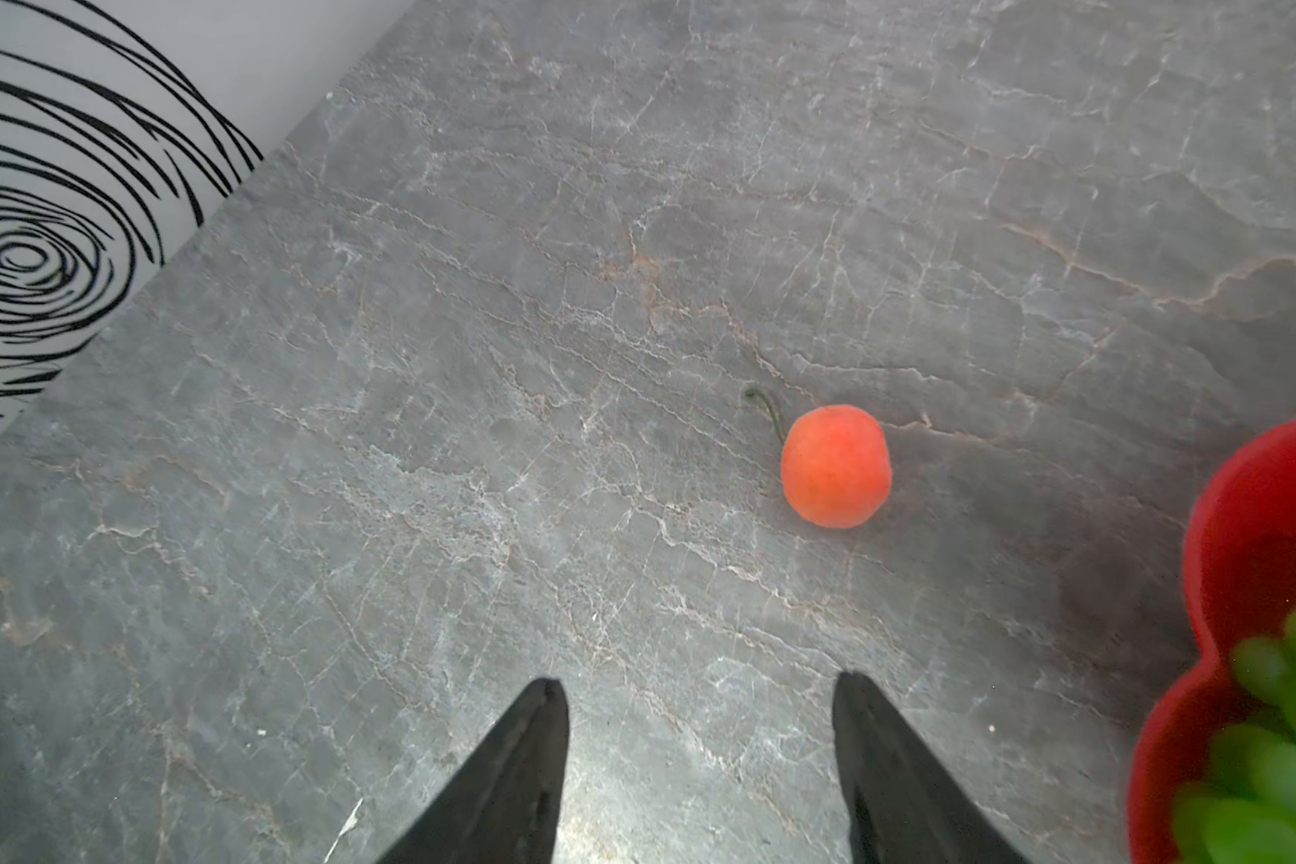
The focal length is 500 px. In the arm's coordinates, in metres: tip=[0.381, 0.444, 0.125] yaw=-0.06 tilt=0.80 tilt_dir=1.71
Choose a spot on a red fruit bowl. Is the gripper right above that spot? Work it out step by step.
Red fruit bowl: at (1265, 482)
Where the gripper would land: (747, 641)
Gap right in the picture ~ 0.157 m
Gap up in the picture ~ 0.045 m
Picture right, in the arm's axes = (cos(yaw), sin(yaw)) = (cos(-0.06), sin(-0.06)) = (0.998, -0.060)
Picture up, in the arm's axes = (-sin(yaw), cos(yaw)) = (0.060, 0.998)
Move = gap right * picture right + gap up * picture up = 0.157 * (0.998, -0.060) + 0.045 * (0.060, 0.998) = (0.159, 0.035) m
Target = tip + move = (0.381, 0.444) + (0.159, 0.035) = (0.540, 0.479) m
Distance to move = sqrt(0.159**2 + 0.035**2) = 0.163 m
Lined up (within 0.02 m)? 0.163 >= 0.02, so no
